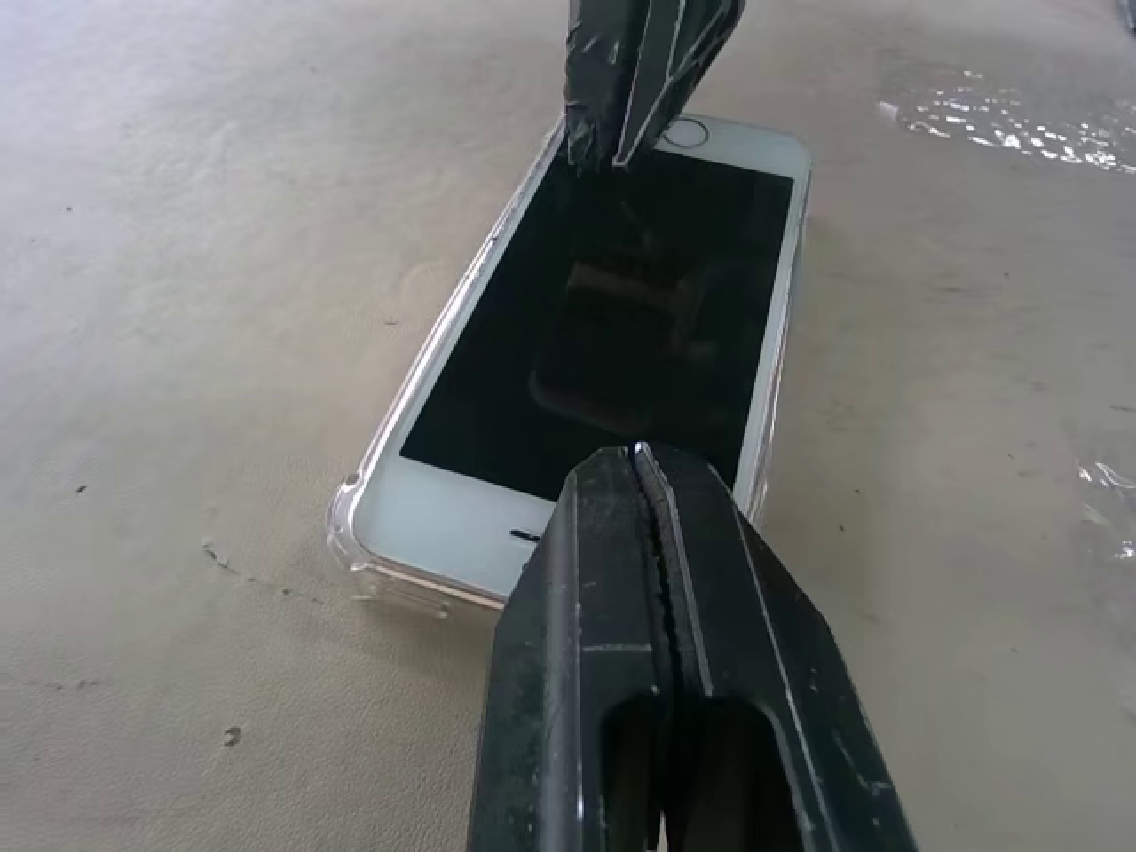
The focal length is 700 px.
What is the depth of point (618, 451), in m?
0.095
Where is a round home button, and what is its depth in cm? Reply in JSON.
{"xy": [693, 132], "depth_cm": 16.5}
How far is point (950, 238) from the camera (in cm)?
16.4
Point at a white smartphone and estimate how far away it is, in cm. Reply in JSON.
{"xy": [616, 315], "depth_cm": 13.1}
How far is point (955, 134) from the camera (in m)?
0.191
